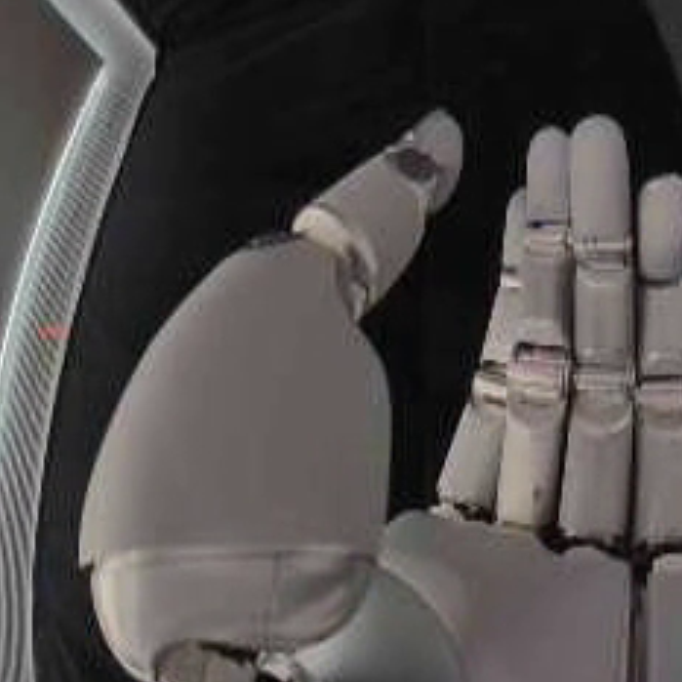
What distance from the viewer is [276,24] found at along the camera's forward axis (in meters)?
1.182

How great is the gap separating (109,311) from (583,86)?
147.2 centimetres

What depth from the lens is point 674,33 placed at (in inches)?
9.33

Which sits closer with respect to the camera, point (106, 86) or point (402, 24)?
point (402, 24)

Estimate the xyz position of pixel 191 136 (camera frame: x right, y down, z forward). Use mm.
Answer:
(-528, -541, 1259)

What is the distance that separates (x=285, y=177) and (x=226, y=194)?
208mm

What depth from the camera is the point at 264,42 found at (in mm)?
1186

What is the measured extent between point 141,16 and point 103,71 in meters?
0.267

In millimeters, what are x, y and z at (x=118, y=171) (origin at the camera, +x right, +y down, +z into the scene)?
(-949, -533, 1494)

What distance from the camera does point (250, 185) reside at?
3.401ft

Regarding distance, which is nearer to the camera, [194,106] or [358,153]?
[358,153]

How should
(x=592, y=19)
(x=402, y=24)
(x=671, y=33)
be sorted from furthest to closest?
(x=402, y=24) → (x=592, y=19) → (x=671, y=33)

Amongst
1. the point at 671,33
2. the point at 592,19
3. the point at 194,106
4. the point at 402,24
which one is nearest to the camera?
the point at 671,33

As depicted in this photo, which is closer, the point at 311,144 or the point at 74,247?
the point at 311,144

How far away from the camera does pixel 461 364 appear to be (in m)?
0.642

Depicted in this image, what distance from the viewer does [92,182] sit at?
1420mm

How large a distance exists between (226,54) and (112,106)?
1.949ft

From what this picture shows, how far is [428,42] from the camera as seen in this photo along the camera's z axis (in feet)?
2.790

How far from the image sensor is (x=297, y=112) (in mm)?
1013

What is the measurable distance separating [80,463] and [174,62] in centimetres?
130.5

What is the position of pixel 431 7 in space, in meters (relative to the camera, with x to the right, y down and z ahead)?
(0.213, -0.698, 0.872)

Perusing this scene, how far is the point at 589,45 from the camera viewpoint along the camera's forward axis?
64.3 centimetres

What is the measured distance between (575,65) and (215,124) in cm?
106.2
